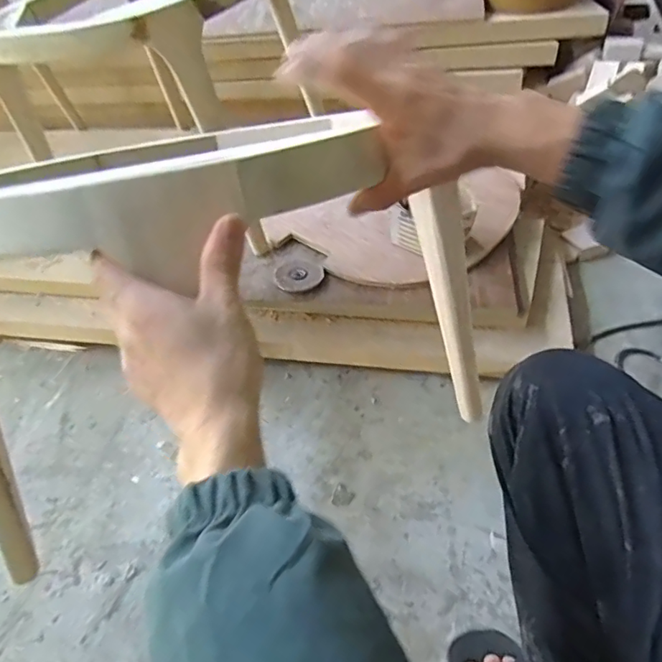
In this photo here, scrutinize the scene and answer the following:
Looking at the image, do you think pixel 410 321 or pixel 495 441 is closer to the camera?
pixel 495 441

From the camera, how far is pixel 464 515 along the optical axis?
79.2 cm

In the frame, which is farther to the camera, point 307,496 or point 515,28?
point 515,28

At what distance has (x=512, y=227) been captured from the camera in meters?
1.059

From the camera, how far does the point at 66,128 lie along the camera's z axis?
1557 millimetres

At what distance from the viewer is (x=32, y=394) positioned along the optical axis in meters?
1.055

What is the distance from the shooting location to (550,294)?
107.7 cm

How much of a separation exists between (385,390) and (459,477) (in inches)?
8.36

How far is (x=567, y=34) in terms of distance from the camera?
1.348 metres

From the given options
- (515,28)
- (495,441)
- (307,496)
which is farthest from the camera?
(515,28)

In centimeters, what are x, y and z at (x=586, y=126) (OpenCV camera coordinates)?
(17.2, -13.7, 35.3)

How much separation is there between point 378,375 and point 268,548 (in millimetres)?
790

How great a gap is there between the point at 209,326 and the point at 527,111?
0.861 ft

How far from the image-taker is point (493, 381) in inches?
37.84

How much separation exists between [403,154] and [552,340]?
74.3 centimetres

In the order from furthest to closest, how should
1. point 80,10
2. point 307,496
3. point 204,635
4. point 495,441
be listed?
point 80,10 → point 307,496 → point 495,441 → point 204,635

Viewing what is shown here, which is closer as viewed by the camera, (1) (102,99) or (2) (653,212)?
(2) (653,212)

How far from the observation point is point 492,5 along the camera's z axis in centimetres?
137.7

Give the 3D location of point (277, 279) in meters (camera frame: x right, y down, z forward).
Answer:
(-0.102, -0.098, 1.001)

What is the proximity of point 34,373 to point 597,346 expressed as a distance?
1158 millimetres

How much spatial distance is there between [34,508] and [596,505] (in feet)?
2.795

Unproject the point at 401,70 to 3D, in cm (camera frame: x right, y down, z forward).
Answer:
(5.1, -18.9, 38.1)

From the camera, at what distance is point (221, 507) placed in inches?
9.74
